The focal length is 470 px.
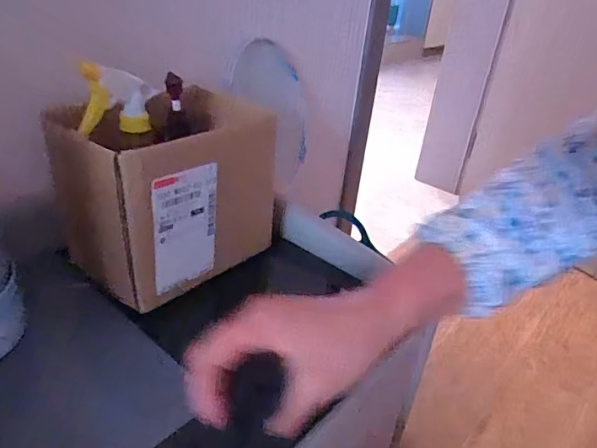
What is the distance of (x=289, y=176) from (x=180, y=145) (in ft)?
2.43

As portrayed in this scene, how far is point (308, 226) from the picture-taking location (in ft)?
2.00

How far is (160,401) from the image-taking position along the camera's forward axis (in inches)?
20.43

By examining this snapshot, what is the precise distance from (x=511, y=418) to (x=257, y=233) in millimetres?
689

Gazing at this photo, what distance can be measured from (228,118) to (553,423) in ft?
2.88

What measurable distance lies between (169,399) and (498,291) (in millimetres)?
371

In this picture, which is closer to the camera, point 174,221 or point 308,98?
point 174,221

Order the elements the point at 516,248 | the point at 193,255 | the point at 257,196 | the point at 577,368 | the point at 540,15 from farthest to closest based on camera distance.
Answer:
the point at 540,15 > the point at 577,368 > the point at 257,196 > the point at 193,255 > the point at 516,248

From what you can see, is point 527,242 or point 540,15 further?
point 540,15

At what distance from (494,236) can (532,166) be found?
68 millimetres

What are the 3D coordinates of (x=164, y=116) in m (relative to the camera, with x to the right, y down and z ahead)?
(-0.152, -0.122, 0.532)

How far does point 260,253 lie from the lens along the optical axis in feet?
1.95

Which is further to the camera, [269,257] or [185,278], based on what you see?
[269,257]

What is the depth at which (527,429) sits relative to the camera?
0.91 metres

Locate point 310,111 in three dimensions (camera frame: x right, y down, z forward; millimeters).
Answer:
(27, -245, 1020)

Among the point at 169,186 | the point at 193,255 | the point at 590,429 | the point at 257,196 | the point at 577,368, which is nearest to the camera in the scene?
the point at 169,186

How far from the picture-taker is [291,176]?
115.4cm

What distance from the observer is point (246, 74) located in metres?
0.89

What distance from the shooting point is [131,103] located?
481mm

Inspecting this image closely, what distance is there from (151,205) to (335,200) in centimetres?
83.0

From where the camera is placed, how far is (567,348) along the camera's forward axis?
1088 millimetres

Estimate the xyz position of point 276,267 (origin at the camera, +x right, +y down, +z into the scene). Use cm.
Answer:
(-2.7, 5.5, 59.4)

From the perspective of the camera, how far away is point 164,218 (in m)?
0.45
